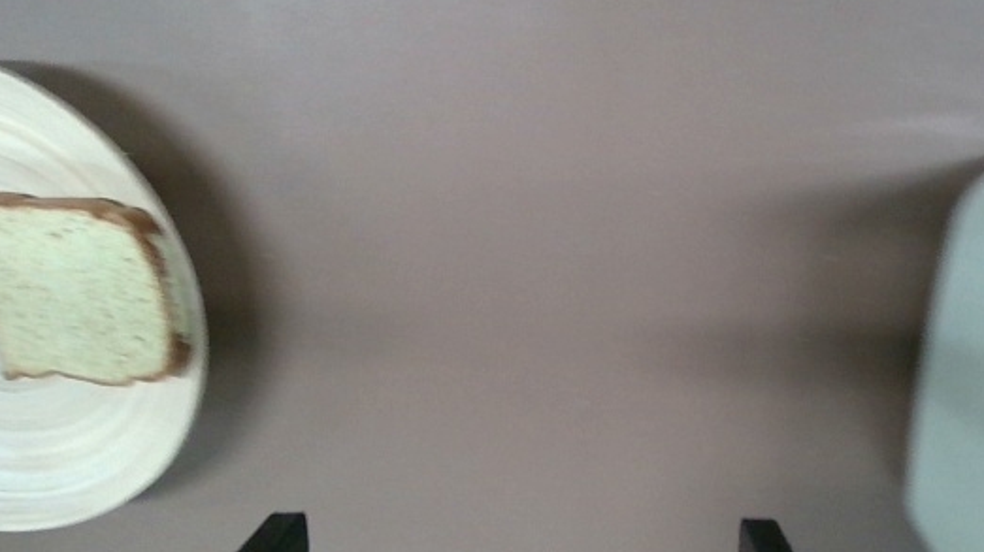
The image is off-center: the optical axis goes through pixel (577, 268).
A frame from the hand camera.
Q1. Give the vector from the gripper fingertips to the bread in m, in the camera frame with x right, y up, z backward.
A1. (-0.277, 0.046, -0.254)

